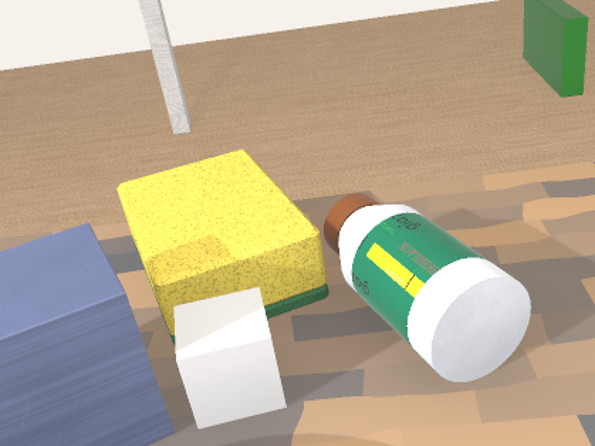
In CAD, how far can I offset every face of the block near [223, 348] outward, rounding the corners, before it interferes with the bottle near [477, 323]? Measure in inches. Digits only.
1.5
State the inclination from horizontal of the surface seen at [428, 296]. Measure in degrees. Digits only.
44
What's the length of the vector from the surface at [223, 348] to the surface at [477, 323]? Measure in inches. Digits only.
3.4
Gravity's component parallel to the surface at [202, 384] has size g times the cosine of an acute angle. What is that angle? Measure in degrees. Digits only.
0
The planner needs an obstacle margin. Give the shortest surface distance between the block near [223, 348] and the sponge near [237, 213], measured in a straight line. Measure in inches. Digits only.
0.6
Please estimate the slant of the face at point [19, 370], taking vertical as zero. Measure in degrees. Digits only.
0
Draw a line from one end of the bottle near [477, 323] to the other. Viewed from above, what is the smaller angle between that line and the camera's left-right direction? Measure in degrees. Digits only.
66
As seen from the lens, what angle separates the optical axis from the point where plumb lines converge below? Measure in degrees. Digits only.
62
